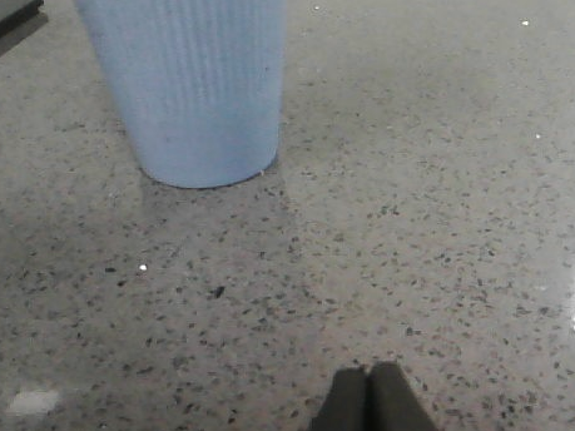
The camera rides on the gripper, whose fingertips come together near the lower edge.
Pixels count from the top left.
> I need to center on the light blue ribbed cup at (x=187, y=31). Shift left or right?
left
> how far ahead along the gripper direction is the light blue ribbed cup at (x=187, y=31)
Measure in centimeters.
10.8 centimeters
